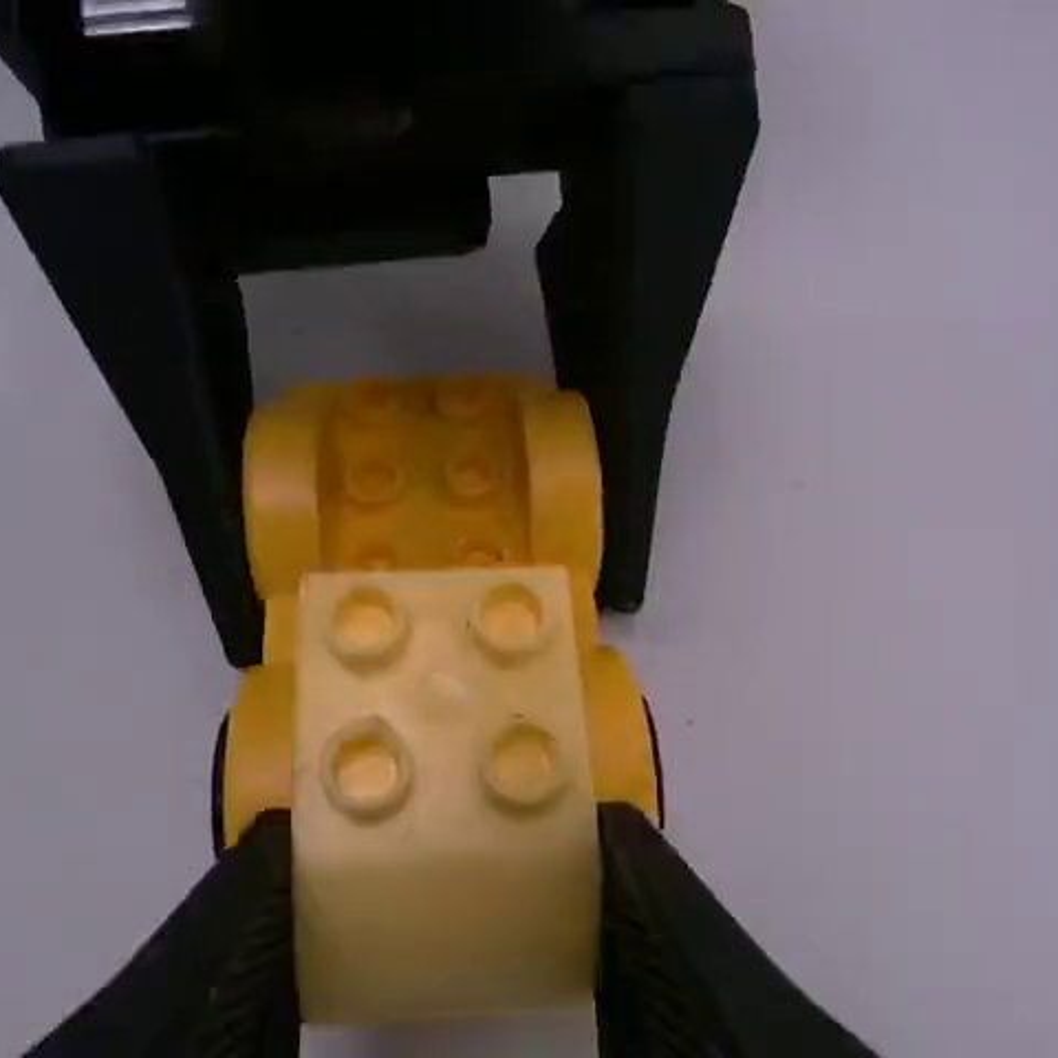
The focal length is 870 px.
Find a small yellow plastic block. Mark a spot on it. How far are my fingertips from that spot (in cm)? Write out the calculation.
Where the fingertips would meet: at (458, 856), depth ≈ 9.5 cm
Small yellow plastic block: at (446, 876), depth ≈ 8.8 cm
Forward = object depth - fingertip depth = 8.8 - 9.5 = -0.7 cm
Right of the fingertips ≈ -0.1 cm
Down from the fingertips ≈ 0.0 cm
Distance = sqrt(forward^2 + right^2 + down^2) = sqrt((-0.7)^2 + (-0.1)^2 + 0.0^2) = 0.7 cm
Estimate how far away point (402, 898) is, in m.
0.088
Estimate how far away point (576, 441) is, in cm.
13.2
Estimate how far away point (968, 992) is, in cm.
12.4
